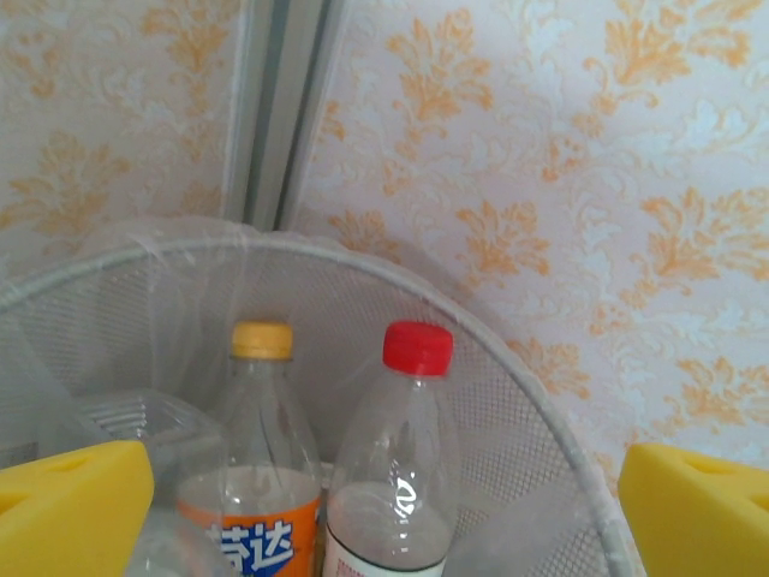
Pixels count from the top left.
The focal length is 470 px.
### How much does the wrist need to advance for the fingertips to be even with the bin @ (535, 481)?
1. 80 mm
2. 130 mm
1

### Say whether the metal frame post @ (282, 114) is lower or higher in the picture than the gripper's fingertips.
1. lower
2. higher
2

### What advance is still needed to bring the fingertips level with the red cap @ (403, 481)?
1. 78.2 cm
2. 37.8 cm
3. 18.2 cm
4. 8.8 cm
4

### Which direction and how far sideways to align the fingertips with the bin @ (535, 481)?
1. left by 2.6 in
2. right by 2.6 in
2

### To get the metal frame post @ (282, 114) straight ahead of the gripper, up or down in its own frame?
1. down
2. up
2

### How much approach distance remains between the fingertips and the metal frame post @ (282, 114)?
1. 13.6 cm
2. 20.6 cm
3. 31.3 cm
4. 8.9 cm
2

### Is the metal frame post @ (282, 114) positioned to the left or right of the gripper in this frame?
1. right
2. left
2

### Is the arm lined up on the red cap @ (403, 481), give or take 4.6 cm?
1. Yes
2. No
2

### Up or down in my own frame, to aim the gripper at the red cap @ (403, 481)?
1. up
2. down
2

